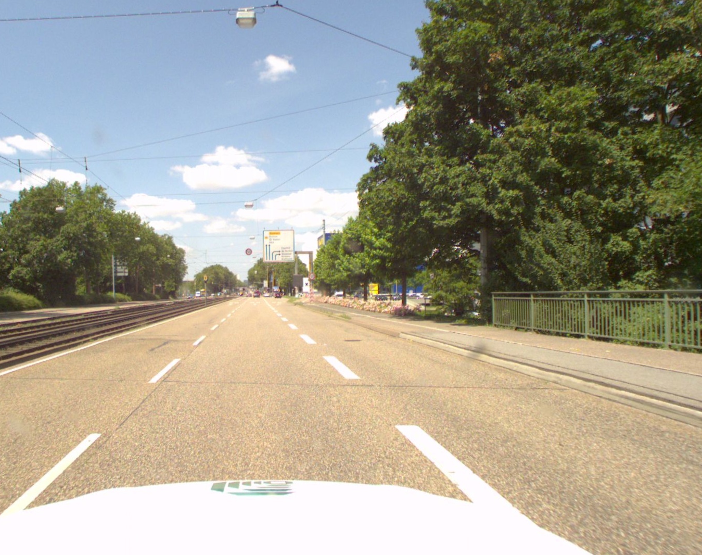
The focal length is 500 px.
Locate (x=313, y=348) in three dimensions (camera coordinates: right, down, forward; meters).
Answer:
(-1.03, 1.73, 12.53)

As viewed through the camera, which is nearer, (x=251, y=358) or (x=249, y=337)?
(x=251, y=358)

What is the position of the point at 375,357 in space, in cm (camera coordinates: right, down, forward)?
(40, 168, 1100)

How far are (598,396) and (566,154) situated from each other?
1468cm

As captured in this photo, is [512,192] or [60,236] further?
[60,236]

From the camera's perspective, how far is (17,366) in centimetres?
865

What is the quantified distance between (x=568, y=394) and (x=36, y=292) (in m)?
54.6

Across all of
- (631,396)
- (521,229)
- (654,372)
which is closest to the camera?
(631,396)

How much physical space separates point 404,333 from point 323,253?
49.3 metres

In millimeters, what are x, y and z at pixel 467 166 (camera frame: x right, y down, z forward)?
(3959, -3959, 19841)

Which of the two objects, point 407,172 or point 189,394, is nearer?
point 189,394

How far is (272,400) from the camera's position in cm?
648

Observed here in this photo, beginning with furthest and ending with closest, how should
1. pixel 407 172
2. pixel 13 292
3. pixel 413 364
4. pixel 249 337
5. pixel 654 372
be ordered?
pixel 13 292 → pixel 407 172 → pixel 249 337 → pixel 413 364 → pixel 654 372

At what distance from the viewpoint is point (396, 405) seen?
21.5 feet

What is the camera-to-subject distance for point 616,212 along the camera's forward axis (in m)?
17.1

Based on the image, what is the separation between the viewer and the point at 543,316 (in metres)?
16.1

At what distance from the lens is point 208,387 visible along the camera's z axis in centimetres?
720

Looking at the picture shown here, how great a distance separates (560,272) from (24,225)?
5083 cm

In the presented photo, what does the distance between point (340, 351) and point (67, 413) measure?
721cm

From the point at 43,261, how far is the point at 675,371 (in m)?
61.9

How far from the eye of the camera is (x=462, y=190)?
59.8 ft

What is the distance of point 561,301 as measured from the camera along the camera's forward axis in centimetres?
1562

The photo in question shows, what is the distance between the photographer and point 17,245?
1868 inches
